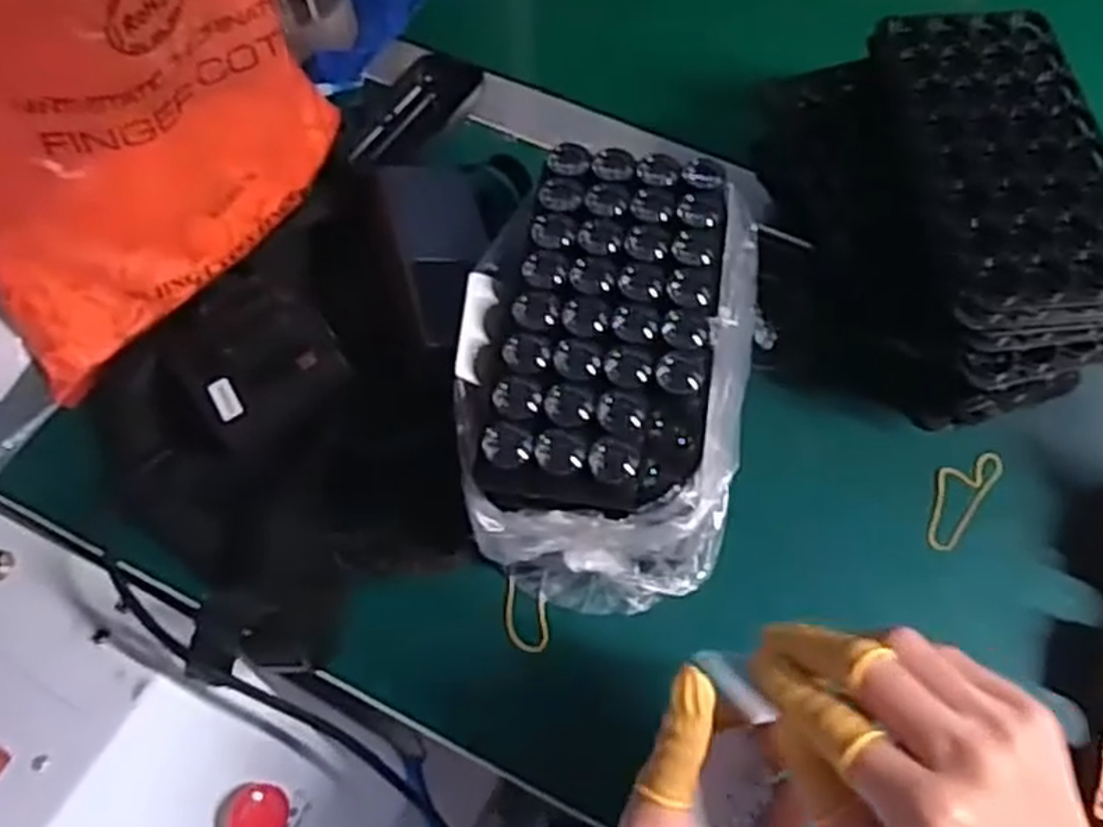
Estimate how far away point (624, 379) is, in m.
0.433
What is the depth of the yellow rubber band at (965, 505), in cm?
51.4
